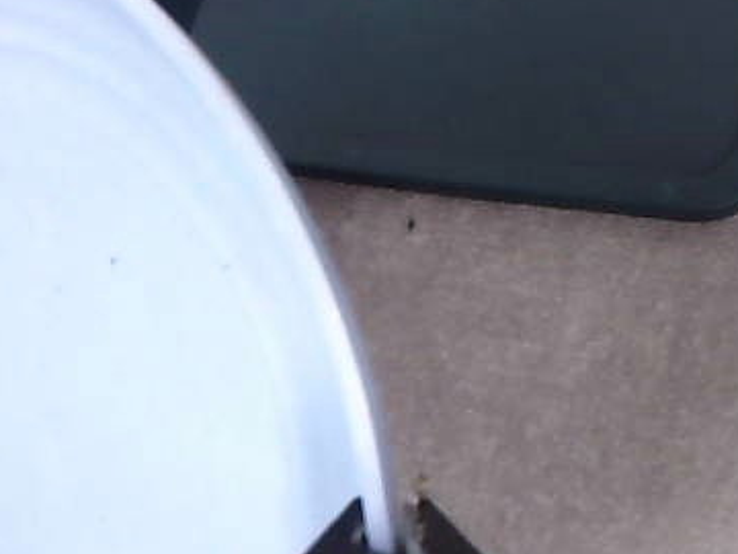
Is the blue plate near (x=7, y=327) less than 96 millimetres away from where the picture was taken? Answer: No.
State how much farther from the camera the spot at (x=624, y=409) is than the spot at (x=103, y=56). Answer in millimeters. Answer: 136 millimetres.
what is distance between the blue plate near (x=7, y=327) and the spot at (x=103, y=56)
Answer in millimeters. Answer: 56 millimetres.
